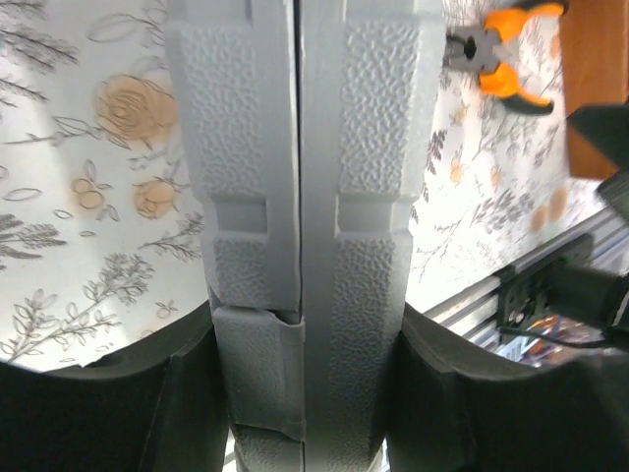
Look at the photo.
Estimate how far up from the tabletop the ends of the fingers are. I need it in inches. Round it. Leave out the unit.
3

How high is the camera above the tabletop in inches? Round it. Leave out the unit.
7

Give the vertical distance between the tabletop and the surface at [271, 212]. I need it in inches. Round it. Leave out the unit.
5

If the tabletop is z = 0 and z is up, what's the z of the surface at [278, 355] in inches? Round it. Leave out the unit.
5

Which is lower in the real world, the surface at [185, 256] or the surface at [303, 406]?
surface at [185, 256]

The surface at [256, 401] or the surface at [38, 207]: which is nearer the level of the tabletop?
surface at [38, 207]

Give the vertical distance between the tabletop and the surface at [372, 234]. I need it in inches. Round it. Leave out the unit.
5

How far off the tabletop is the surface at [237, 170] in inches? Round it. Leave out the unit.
5

